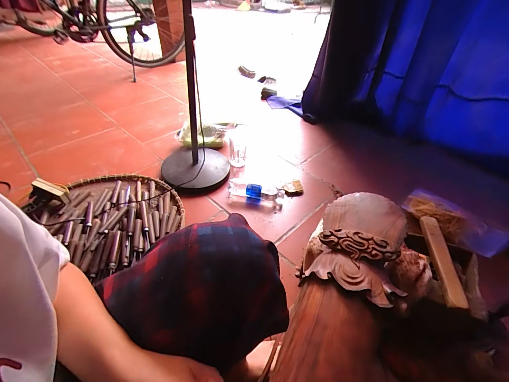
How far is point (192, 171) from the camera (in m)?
1.037
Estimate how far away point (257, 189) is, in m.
0.944
